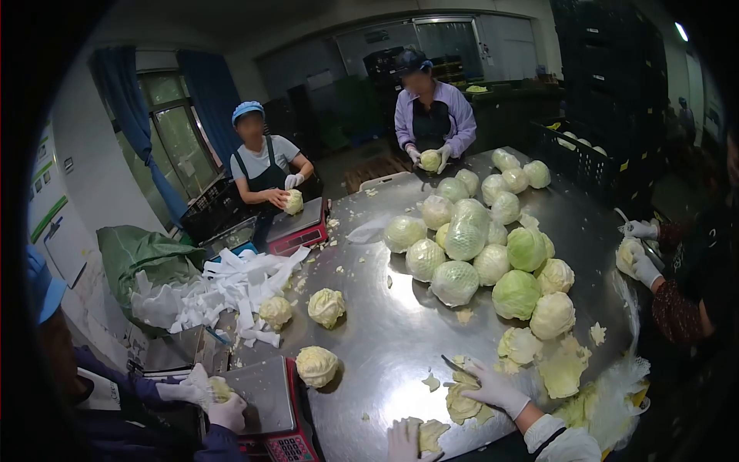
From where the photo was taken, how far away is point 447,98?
1.236 meters

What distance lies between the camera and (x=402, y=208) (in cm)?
114.3

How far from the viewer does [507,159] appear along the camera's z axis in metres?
1.136

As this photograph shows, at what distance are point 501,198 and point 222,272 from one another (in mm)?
1346

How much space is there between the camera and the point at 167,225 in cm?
216.7

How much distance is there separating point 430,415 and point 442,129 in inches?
55.30

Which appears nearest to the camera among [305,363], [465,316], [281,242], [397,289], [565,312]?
[565,312]

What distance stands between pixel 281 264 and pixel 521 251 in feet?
3.076

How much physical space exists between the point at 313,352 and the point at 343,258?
47.0 centimetres

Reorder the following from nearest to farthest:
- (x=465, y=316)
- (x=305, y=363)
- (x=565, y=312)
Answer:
(x=565, y=312), (x=305, y=363), (x=465, y=316)

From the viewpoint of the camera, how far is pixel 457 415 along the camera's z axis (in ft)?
1.430

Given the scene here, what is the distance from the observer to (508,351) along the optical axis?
0.518m

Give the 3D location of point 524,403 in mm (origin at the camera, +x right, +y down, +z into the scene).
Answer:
(268, 343, 341)

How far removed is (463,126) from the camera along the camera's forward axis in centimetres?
130.7

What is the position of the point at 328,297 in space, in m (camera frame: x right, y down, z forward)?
(-0.202, 0.190, 0.701)

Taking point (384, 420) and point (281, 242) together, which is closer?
point (384, 420)

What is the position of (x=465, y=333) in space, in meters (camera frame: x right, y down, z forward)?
(0.203, 0.274, 0.613)

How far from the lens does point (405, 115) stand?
53.45 inches

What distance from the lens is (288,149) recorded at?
1.355 meters

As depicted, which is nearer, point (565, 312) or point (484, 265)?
point (565, 312)

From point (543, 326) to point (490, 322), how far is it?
0.165 m

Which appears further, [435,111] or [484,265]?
[435,111]

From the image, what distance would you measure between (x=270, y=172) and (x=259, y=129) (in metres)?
0.293
